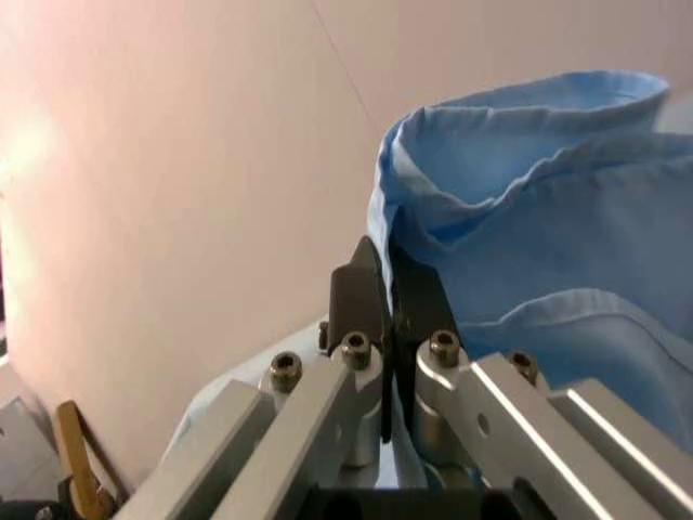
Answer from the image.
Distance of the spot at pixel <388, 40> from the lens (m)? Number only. 0.603
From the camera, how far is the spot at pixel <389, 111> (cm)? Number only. 64.8
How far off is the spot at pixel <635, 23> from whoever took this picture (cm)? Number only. 43.8
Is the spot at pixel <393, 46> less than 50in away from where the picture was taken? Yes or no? yes
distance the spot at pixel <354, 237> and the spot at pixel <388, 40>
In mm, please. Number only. 305
